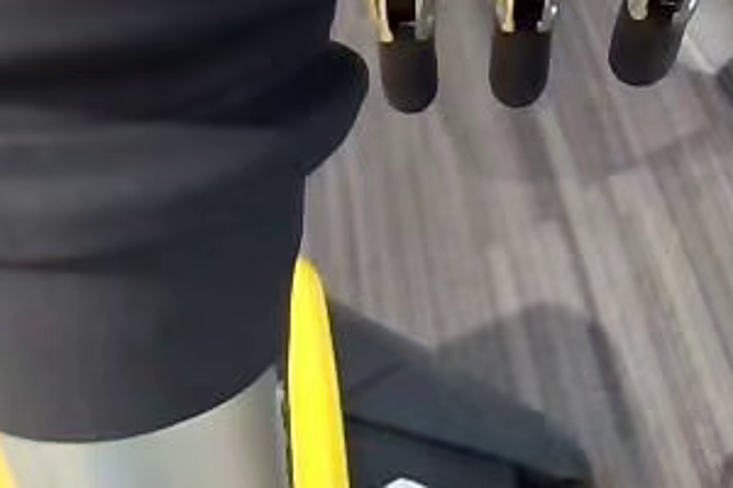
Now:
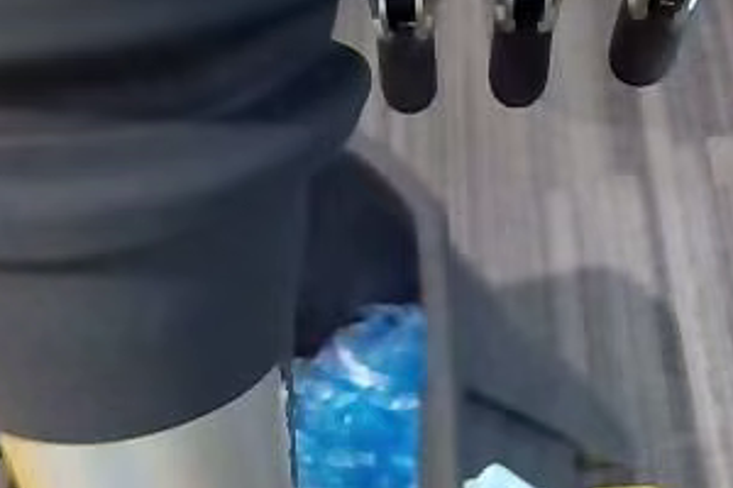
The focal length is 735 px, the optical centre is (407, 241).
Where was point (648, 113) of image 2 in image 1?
[558, 165]
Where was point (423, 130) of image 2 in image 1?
[379, 216]
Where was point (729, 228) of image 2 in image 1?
[637, 251]
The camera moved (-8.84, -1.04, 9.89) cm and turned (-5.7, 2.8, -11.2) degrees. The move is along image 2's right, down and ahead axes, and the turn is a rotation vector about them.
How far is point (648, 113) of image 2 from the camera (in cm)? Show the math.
Same point in image 1: (558, 165)
Lens distortion: small
Without the rotation = (558, 165) rotated by (5.7, -2.8, 11.2) degrees = (542, 119)
Parallax in x = 542 - 648 = -106 px
Pixels from centre = 542 - 407 = 135 px
Depth = (focal length × move right - pixels from centre × move ahead) / parallax = (735 × (-8.84) - 135 × 9.89) / (-106) = (-6497.4 - 1335.15) / (-106) = -7832.55 / (-106) = 73.9 cm
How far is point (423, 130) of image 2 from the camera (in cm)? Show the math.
Same point in image 1: (379, 216)
Lens distortion: small
Without the rotation = (379, 216) rotated by (5.7, -2.8, 11.2) degrees = (355, 134)
Parallax in x = 355 - 423 = -68 px
Pixels from centre = 355 - 407 = -52 px
Depth = (focal length × move right - pixels from centre × move ahead) / parallax = (735 × (-8.84) - (-52) × 9.89) / (-68) = (-6497.4 - (-514.28)) / (-68) = -5983.12 / (-68) = 88.0 cm
